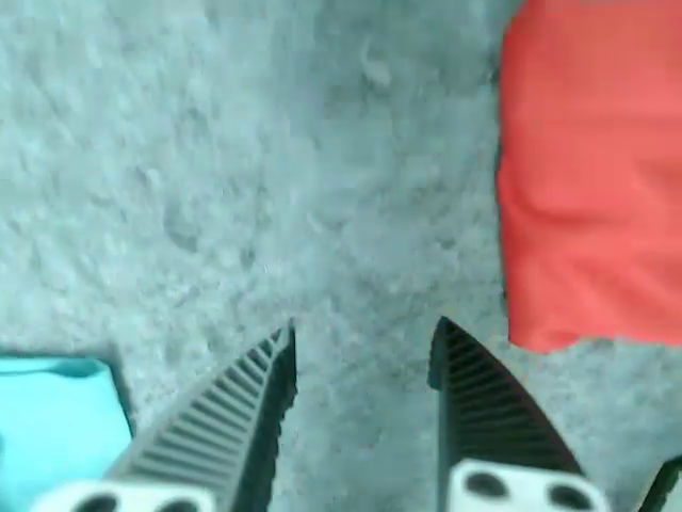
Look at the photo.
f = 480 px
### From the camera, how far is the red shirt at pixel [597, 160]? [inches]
It's 6.9 in away.

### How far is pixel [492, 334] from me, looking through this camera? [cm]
21.7 cm, roughly.

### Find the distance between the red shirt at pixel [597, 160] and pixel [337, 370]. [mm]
About 136 mm, straight-line.

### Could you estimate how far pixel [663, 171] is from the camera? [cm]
Maybe 17.7 cm.

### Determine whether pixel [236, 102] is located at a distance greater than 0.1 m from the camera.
yes

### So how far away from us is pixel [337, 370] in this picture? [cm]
Somewhere near 22.1 cm.

